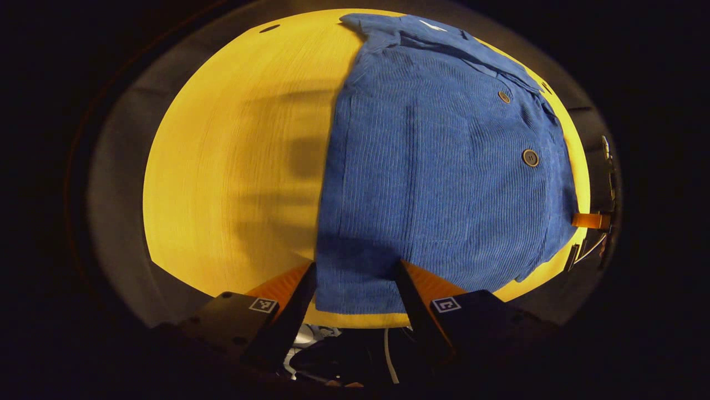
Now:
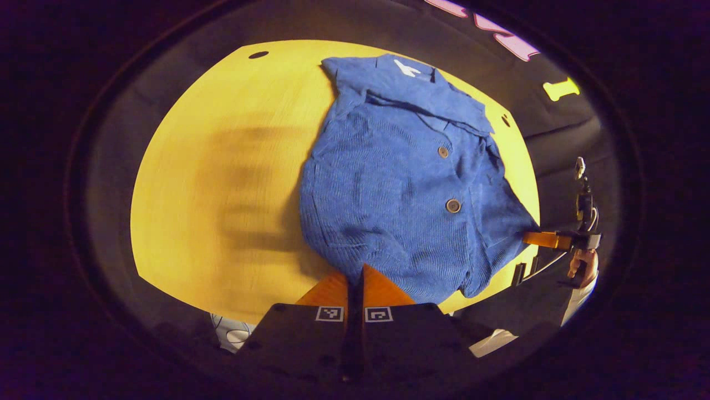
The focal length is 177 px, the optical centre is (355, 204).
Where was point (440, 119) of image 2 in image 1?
[489, 67]
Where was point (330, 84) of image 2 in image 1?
[354, 34]
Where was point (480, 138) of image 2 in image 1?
[532, 94]
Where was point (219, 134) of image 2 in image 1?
[231, 93]
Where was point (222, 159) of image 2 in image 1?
[232, 114]
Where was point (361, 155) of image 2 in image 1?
[411, 88]
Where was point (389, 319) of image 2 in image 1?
on the gripper
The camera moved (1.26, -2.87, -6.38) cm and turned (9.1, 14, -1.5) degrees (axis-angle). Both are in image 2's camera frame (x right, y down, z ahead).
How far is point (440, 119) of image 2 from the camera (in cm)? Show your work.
In image 1: (489, 67)
Lens distortion: too large to triangulate
Estimated depth ≈ 27.2 cm
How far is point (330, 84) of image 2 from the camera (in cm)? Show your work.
In image 1: (354, 34)
Lens distortion: too large to triangulate
Estimated depth ≈ 24.4 cm
